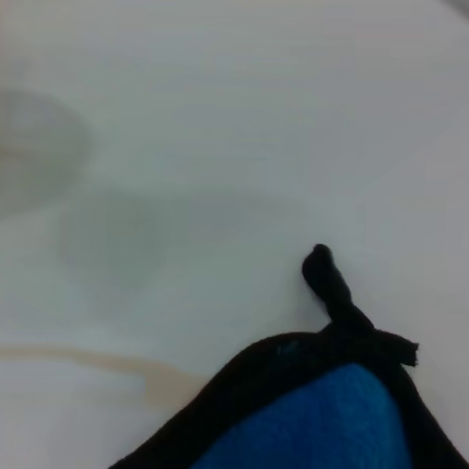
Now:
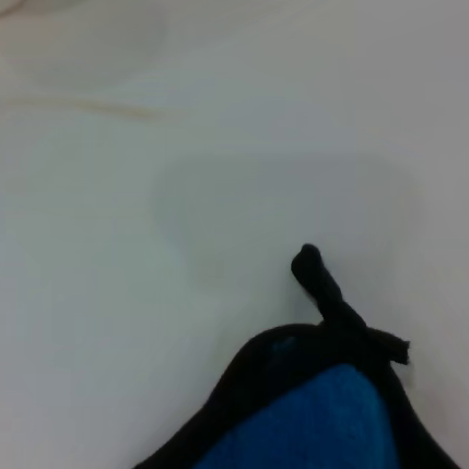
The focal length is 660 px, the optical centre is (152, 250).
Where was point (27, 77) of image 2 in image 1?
out of view
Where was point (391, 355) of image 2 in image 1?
moved
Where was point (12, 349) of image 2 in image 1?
out of view
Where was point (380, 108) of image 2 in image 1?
[446, 364]
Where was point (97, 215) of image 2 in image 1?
out of view
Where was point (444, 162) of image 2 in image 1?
out of view
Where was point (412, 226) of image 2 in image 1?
out of view
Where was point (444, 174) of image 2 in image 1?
out of view
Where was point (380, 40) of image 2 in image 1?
[425, 261]
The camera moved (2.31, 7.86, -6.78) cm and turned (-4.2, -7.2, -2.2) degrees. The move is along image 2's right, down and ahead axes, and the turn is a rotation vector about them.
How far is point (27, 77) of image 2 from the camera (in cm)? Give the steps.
In image 1: out of view, so can't triangulate
Estimated depth ≈ 27.4 cm
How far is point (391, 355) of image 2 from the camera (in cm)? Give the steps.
In image 1: it moved, so can't triangulate
Estimated depth ≈ 19.9 cm
